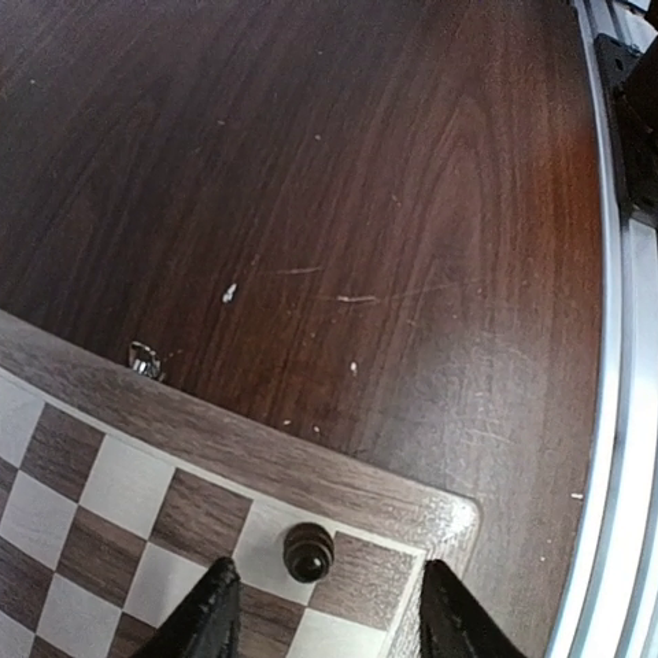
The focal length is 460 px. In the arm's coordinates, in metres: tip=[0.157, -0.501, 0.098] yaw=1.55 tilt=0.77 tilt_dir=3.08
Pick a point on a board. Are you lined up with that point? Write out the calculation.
Board: pixel (59, 494)
Going straight down, the gripper lands at: (326, 565)
Error right in the image ≈ -0.100 m
Error up in the image ≈ 0.013 m
Image right, in the arm's axes = (cos(yaw), sin(yaw)) = (cos(1.55), sin(1.55)) = (0.021, 1.000)
Image up, in the arm's axes = (-sin(yaw), cos(yaw)) = (-1.000, 0.021)
Move = error right × image right + error up × image up = -0.100 × (0.021, 1.000) + 0.013 × (-1.000, 0.021) = (-0.015, -0.100) m
Target = tip + move = (0.157, -0.501) + (-0.015, -0.100) = (0.142, -0.601) m
Distance to move = √((-0.015)² + (-0.100)²) = 0.101 m
Lined up (within 0.02 m)? 0.101 ≥ 0.02, so no
